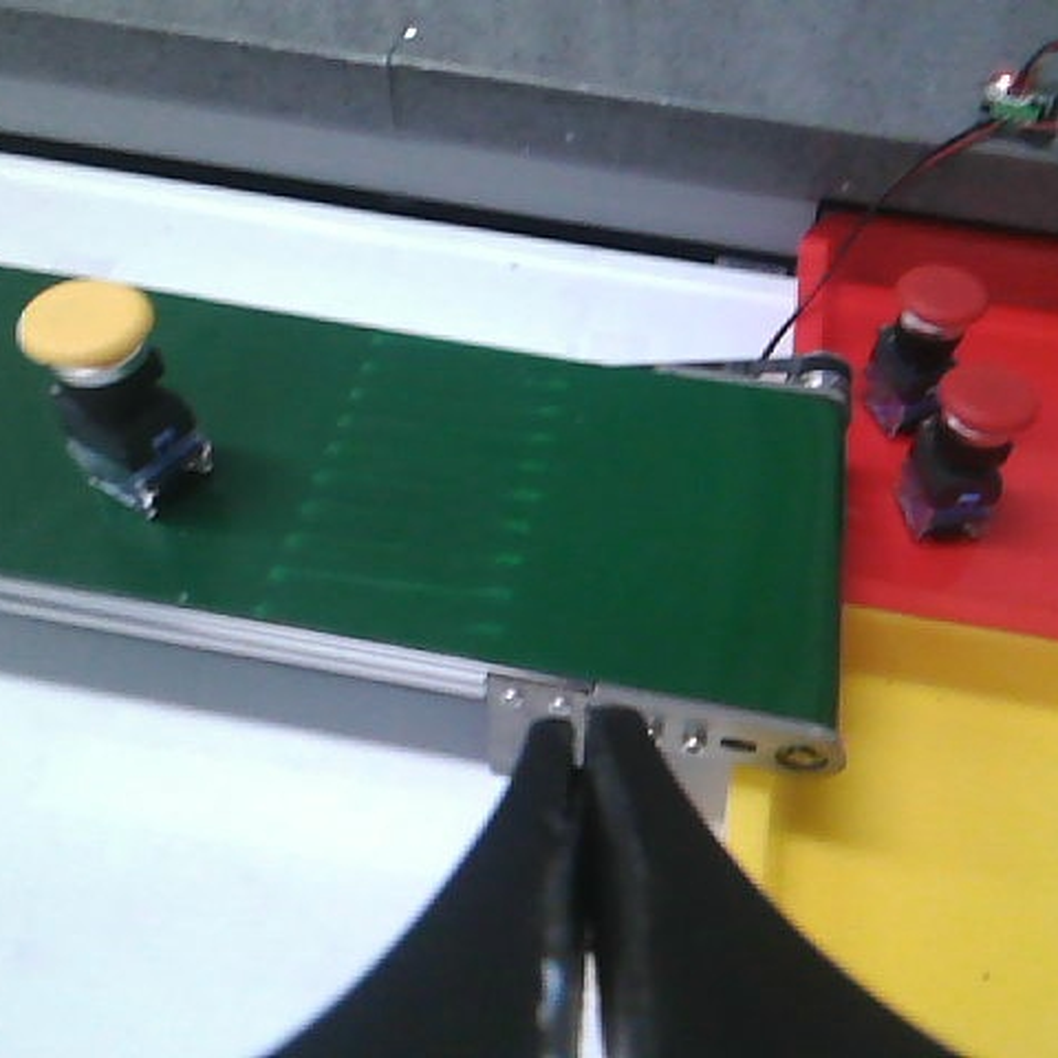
<question>Which way, left or right in the camera view, would the yellow button at pixel (82,320) need to slide to close the horizontal gap with the red button at pixel (944,296)?</question>
<answer>right</answer>
<question>If x increases rightward in the image, is the image x of the red button at pixel (944,296) minus the image x of the yellow button at pixel (82,320) positive or negative?</question>
<answer>positive</answer>
